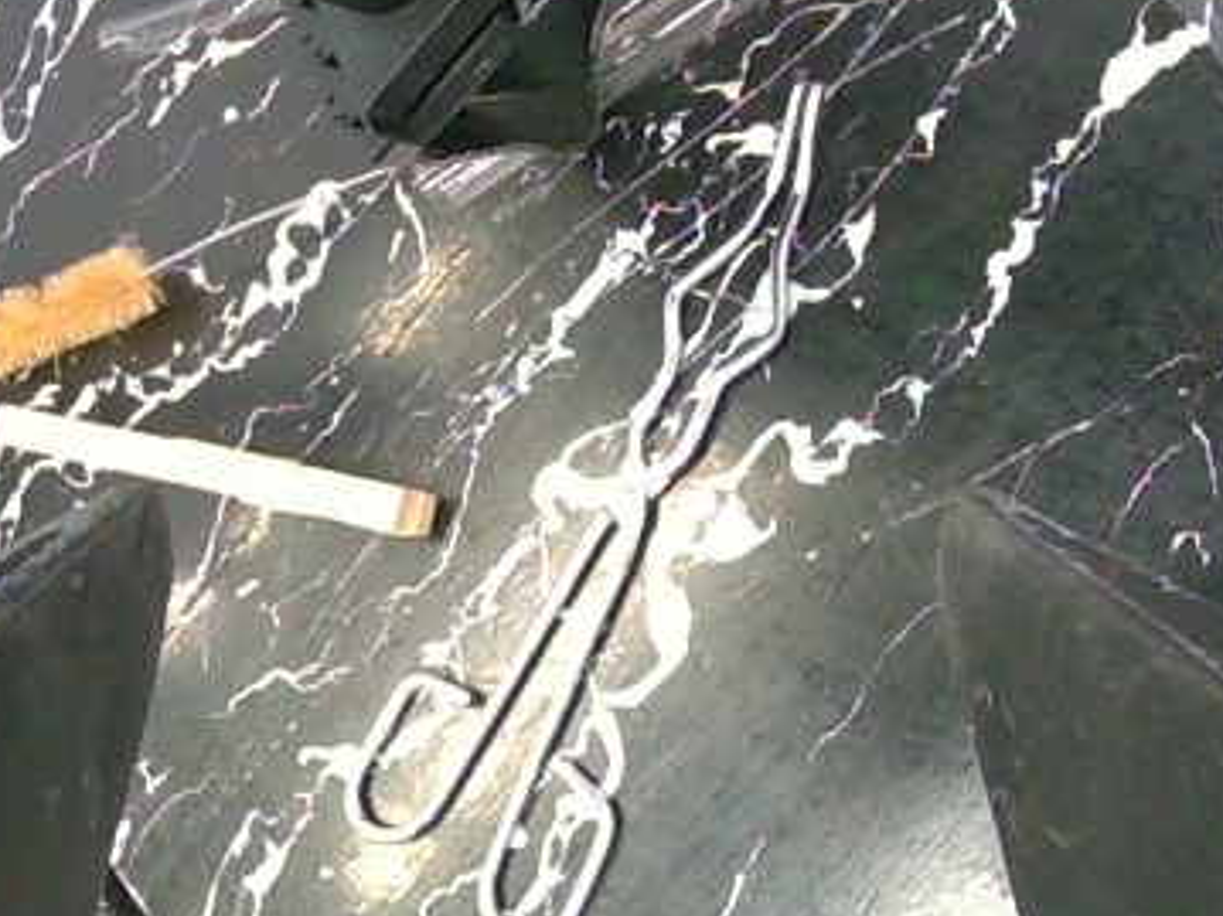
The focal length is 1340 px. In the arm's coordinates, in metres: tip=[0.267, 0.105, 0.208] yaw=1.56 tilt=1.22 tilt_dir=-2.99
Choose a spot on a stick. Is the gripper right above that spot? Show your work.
Stick: at (260, 481)
Spot straight below the gripper: (891, 660)
Gap right in the image ≈ -0.178 m
Gap up in the image ≈ 0.058 m
Image right, in the arm's axes = (cos(yaw), sin(yaw)) = (cos(1.56), sin(1.56)) = (0.011, 1.000)
Image up, in the arm's axes = (-sin(yaw), cos(yaw)) = (-1.000, 0.011)
Move = gap right * image right + gap up * image up = -0.178 * (0.011, 1.000) + 0.058 * (-1.000, 0.011) = (-0.060, -0.177) m
Goal = tip + move = (0.267, 0.105) + (-0.060, -0.177) = (0.207, -0.072) m
Distance to move = sqrt((-0.060)^2 + (-0.177)^2) = 0.187 m
Lined up (within 0.02 m)? 0.187 >= 0.02, so no
